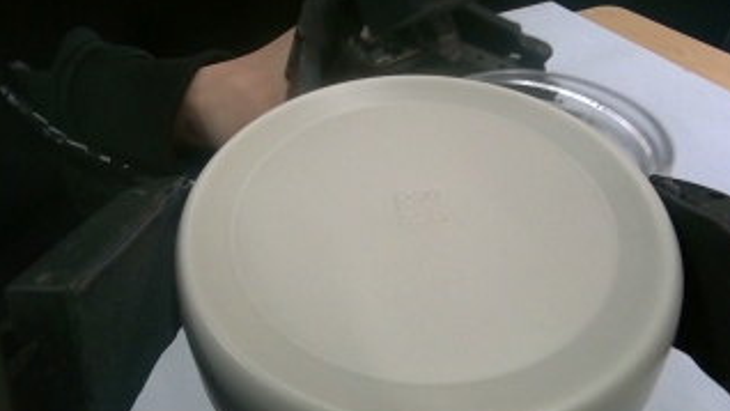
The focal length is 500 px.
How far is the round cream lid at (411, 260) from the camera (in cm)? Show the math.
Physical span ≈ 7.4 cm
Edge pixels: (177, 260), (680, 260)
Apparent span = 680 - 177 = 503 px
Depth = focal length · physical span / apparent span = 500 · 7.4 / 503 = 7.4 cm
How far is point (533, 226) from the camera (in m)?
0.077
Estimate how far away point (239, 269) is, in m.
0.073
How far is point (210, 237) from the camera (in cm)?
7.7
